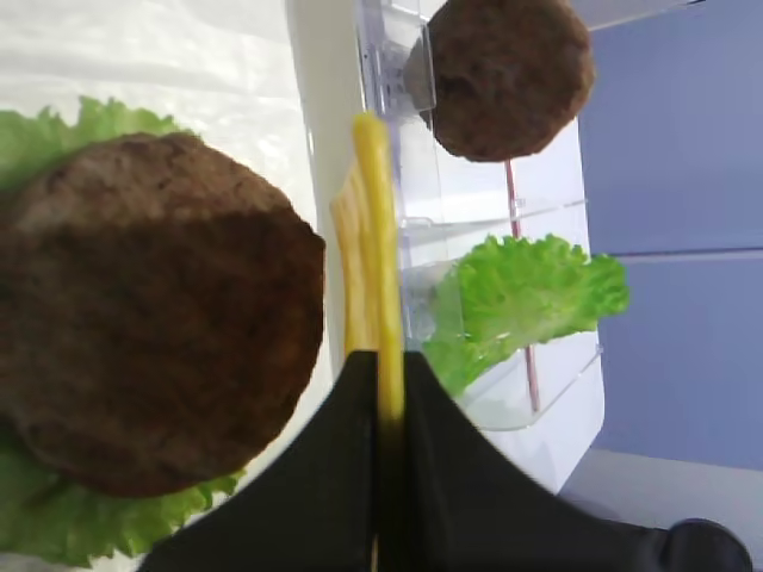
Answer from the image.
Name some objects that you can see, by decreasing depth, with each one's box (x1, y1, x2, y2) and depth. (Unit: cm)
1. clear plastic tray: [355, 0, 600, 431], 35.8 cm
2. green lettuce leaf: [423, 235, 629, 396], 29.2 cm
3. brown burger patty: [404, 0, 595, 162], 27.9 cm
4. brown burger patty: [0, 133, 324, 497], 14.2 cm
5. green lettuce leaf: [0, 98, 242, 567], 13.4 cm

